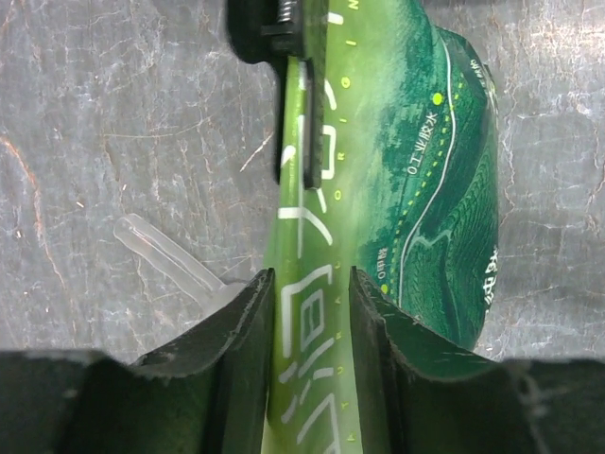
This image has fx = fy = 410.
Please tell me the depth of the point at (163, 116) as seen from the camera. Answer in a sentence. The point at (163, 116) appears at a camera distance of 0.380 m.
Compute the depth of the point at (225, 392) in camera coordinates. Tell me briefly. The point at (225, 392) is at a depth of 0.063 m.
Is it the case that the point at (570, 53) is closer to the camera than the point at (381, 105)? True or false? false
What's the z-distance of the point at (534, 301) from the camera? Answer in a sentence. The camera is separated from the point at (534, 301) by 0.286 m.
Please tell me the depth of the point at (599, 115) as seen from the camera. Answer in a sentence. Relative to the camera, the point at (599, 115) sits at a depth of 0.254 m.
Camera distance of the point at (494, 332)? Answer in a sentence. By my estimate, the point at (494, 332) is 0.300 m from the camera.
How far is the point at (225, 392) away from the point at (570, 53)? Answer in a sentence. From the point at (225, 392) to the point at (570, 53) it is 0.300 m.
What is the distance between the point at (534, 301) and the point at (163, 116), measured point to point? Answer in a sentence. A straight line from the point at (534, 301) to the point at (163, 116) would be 0.347 m long.
